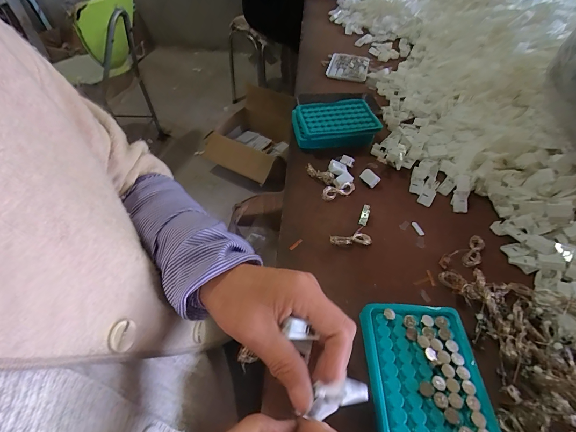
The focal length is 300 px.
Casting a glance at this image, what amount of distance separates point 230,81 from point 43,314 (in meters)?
2.342

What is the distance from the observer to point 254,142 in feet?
5.655

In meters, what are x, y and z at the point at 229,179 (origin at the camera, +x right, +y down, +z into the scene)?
(-0.309, -0.190, 1.569)

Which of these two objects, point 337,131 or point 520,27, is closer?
point 337,131

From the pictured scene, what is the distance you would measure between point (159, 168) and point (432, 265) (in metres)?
0.366

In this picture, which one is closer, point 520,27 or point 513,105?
point 513,105

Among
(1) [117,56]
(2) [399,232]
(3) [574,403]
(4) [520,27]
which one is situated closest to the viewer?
(3) [574,403]

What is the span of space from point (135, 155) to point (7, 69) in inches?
6.65

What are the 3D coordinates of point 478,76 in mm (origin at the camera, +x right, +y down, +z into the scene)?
(368, -270, 578)

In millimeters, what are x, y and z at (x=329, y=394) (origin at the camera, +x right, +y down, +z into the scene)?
(29, 122, 205)

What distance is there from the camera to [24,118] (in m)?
0.193

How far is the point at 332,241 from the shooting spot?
392mm

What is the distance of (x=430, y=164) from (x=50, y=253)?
50.5 centimetres

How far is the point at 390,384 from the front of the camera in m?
0.263

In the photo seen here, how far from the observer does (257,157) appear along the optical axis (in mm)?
1421

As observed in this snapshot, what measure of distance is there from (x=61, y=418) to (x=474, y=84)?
73.3cm

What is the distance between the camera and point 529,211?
41.6 cm

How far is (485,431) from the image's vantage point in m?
0.239

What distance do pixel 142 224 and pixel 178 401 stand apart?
17.5cm

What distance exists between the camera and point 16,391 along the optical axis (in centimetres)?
16.6

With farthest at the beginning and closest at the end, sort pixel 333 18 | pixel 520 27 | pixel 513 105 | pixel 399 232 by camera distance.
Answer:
pixel 333 18 → pixel 520 27 → pixel 513 105 → pixel 399 232

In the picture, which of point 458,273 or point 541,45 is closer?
point 458,273

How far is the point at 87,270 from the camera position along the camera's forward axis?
0.677 ft
